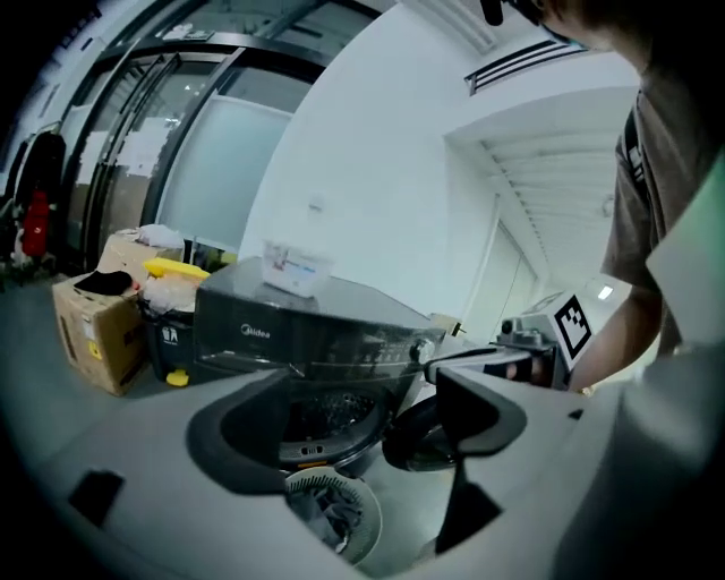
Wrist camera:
What depth does the camera see the white box seen at <298, 269> at?
[A] 0.50 metres
[B] 0.20 metres
[C] 0.32 metres
[D] 0.80 metres
C

does the dark front-loading washing machine seen at <305, 330> exceed 0.1 metres in distance from the camera
[A] No
[B] Yes
B

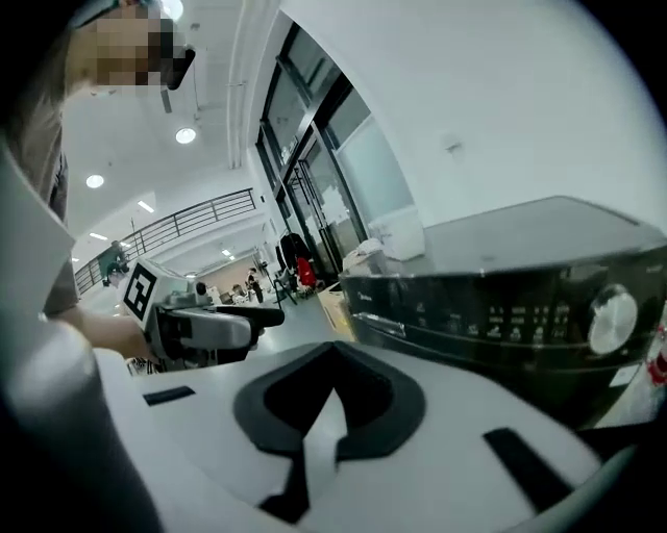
What depth does the camera see the surface at <367, 238> at?
[A] 1.95 metres
[B] 0.51 metres
[C] 0.99 metres
[D] 0.26 metres
A

does the surface at <203, 243> exceed 8 metres in distance from the camera
[A] No
[B] Yes
A

